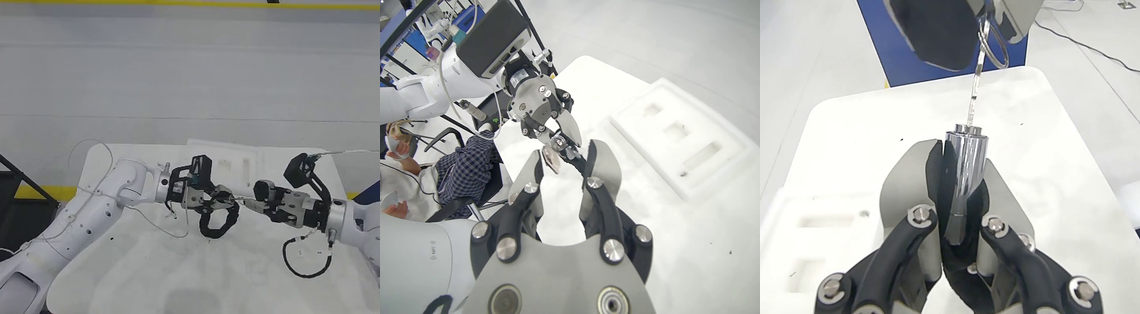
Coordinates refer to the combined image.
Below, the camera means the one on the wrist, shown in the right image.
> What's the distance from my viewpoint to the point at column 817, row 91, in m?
1.744 m
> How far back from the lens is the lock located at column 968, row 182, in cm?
10.0 cm
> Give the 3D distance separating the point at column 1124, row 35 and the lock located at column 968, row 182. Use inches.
89.4 in
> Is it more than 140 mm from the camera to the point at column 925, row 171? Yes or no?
no
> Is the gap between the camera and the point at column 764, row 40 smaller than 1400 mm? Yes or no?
no
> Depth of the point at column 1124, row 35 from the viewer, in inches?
68.0 in
